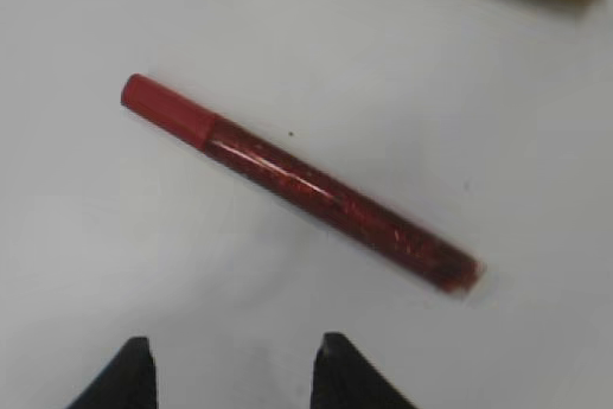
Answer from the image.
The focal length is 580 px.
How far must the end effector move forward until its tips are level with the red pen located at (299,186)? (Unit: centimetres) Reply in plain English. The red pen located at (299,186) lies ahead of the gripper tips, along the gripper axis, by 7.7 cm.
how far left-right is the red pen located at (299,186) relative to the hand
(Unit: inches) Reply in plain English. For the fingers to line up with the red pen located at (299,186), the hand should shift 0.9 in to the right.
